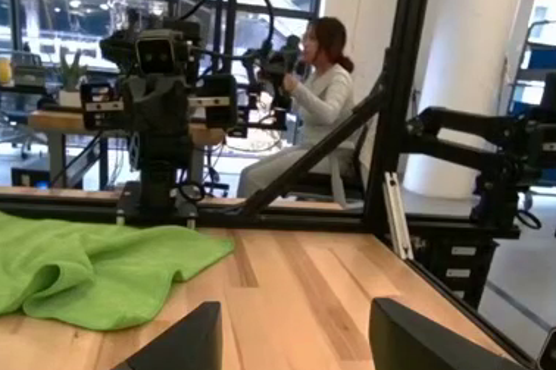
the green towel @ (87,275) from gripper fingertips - 43.1 centimeters
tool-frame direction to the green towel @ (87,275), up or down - down
